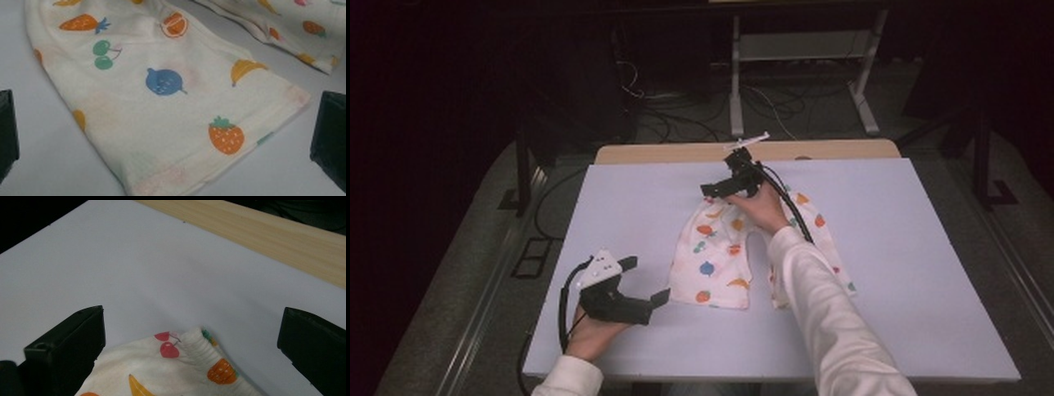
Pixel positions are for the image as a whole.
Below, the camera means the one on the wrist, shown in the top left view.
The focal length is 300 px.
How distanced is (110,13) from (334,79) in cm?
20.5

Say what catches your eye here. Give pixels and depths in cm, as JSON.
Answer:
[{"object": "trousers", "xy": [156, 81], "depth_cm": 22.5}]

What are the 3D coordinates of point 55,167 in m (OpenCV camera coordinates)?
(-0.066, 0.039, 0.163)

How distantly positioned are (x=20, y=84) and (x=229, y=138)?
146 mm

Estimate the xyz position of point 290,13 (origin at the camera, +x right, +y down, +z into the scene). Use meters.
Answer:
(0.129, -0.094, 0.345)

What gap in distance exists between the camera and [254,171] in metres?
0.191

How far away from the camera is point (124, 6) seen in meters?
0.283

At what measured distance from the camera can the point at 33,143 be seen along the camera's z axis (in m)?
0.171

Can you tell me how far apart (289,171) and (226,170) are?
4.0 centimetres

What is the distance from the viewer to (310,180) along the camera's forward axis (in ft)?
0.641

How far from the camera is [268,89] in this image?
0.241m

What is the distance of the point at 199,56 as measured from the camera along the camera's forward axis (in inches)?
9.95

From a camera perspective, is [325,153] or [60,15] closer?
[325,153]

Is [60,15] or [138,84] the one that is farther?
[60,15]

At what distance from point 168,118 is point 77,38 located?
0.348 feet

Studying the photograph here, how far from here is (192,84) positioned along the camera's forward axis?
0.754 feet

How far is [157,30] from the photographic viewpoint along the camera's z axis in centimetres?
26.4
